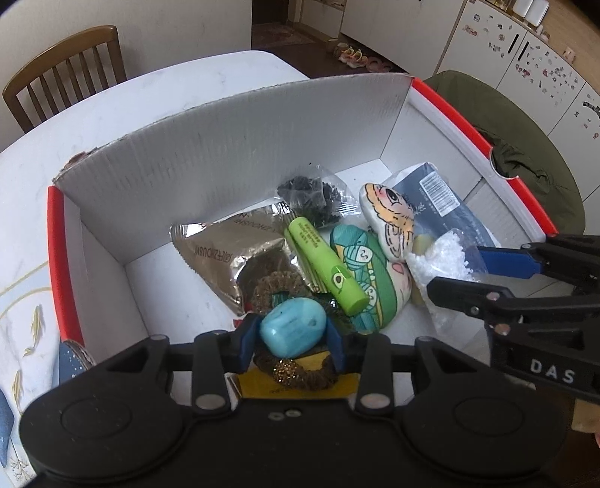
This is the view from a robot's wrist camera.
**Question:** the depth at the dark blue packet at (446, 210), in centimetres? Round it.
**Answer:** 19 centimetres

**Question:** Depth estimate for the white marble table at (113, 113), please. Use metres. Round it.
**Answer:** 0.29 metres

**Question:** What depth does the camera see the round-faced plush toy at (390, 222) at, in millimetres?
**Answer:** 176 millimetres

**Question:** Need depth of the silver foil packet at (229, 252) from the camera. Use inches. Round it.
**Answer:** 7 inches

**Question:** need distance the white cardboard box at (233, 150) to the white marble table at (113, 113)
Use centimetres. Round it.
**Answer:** 27 centimetres

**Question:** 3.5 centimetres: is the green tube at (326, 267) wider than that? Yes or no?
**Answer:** no

